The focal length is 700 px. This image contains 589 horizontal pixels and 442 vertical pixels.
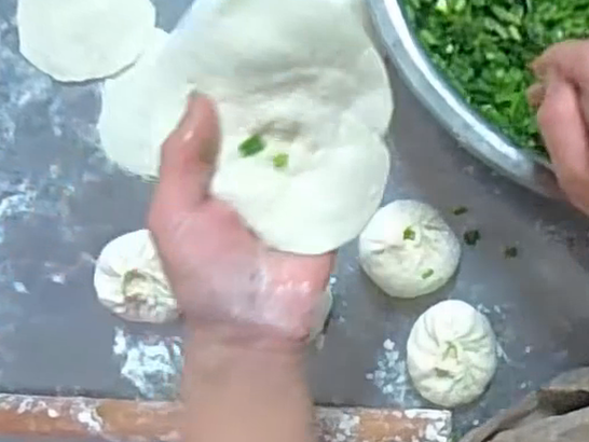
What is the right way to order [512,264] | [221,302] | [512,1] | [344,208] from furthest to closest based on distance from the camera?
[512,264]
[512,1]
[344,208]
[221,302]

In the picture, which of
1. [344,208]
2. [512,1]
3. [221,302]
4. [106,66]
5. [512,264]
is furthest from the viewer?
[106,66]

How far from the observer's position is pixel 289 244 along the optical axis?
33.1cm

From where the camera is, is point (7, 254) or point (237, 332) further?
point (7, 254)

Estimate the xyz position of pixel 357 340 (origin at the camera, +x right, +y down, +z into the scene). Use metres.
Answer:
(0.051, 0.095, 0.546)

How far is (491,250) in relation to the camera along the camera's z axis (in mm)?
523

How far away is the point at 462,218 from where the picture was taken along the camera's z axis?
526 millimetres

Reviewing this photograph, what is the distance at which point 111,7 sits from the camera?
1.976 ft

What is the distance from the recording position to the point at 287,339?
32.1 cm

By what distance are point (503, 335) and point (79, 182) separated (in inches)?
14.33

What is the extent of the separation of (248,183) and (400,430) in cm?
26.3

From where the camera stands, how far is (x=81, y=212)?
610 millimetres

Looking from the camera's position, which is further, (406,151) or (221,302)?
(406,151)

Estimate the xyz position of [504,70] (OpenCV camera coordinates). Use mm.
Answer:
(136, -96, 445)

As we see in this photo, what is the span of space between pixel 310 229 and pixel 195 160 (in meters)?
0.060

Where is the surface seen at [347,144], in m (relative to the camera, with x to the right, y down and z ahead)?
(0.027, -0.035, 0.338)

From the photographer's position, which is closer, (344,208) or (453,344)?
(344,208)

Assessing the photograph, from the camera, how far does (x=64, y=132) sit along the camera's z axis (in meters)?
0.615

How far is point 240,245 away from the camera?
0.316m

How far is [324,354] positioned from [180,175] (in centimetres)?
28.0

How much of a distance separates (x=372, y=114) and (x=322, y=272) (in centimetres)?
8.0

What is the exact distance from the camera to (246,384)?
31.7 cm
